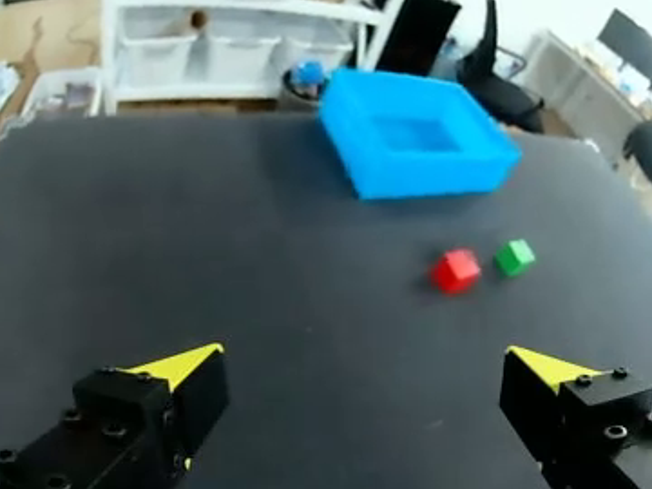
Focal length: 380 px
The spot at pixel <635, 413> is 23.4 cm above the table.
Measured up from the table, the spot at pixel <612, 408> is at 23.3 cm.
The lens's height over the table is 28.0 cm.
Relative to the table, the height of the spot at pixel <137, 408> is 19.9 cm.
